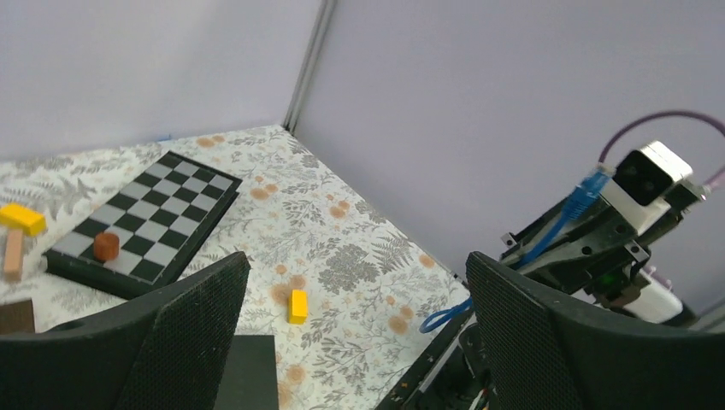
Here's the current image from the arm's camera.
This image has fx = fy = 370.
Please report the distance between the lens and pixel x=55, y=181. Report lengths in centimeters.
Around 62.5 cm.
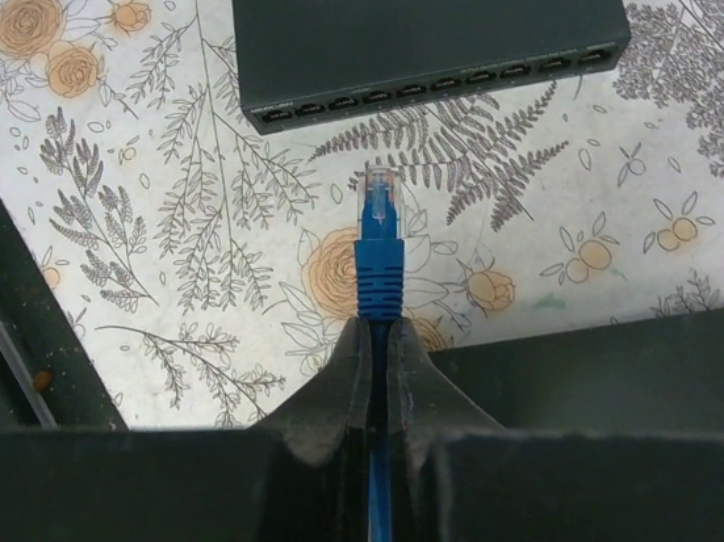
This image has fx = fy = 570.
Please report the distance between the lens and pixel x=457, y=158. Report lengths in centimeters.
Around 24.0 cm.
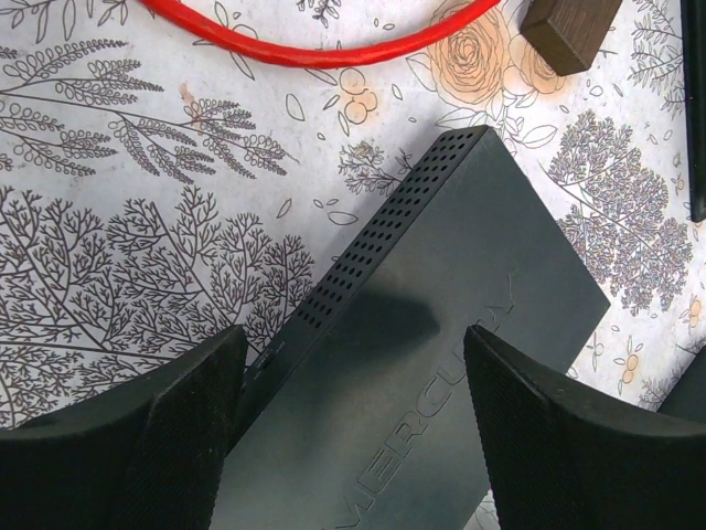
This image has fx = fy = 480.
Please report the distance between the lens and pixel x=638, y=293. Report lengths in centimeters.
Around 24.4 cm.
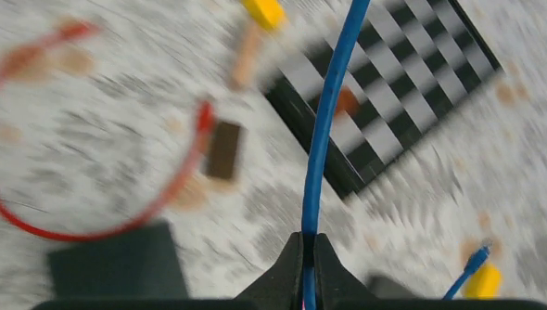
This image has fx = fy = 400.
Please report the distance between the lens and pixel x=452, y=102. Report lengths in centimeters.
Around 49.5 cm.
